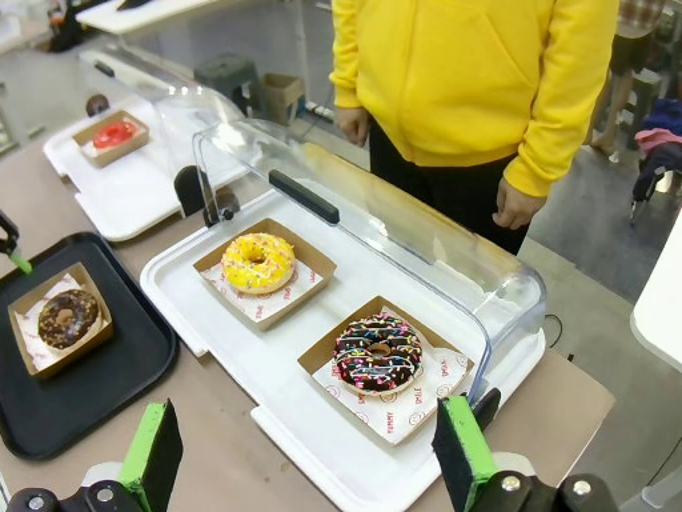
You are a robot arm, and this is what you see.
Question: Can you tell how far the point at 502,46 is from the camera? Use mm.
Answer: 586

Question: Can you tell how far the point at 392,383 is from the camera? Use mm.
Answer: 477

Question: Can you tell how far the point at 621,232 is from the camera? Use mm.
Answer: 1845

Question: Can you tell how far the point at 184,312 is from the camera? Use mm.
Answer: 588

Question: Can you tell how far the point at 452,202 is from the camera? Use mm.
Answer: 907

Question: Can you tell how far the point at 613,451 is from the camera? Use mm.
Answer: 1151

